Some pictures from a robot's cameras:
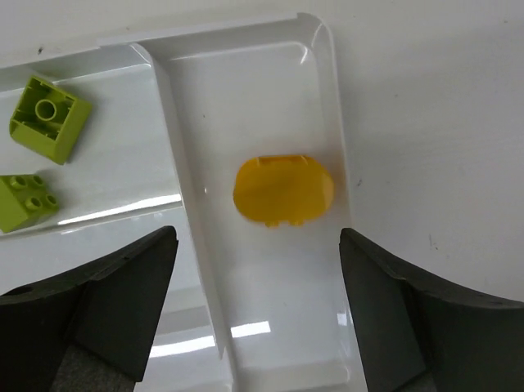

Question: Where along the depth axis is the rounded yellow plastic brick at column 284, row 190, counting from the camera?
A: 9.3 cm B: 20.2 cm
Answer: B

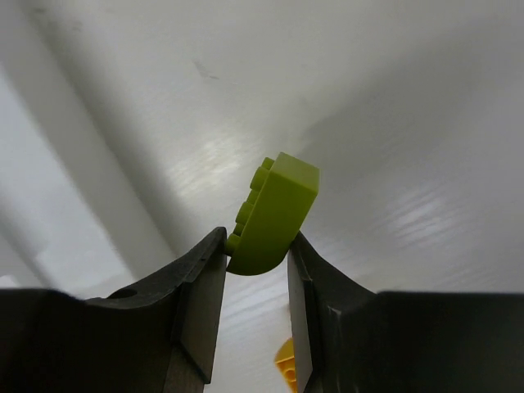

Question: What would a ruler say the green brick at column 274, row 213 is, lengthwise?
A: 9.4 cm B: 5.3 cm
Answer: B

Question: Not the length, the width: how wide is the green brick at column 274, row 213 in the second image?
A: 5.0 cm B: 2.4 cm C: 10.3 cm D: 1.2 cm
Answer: B

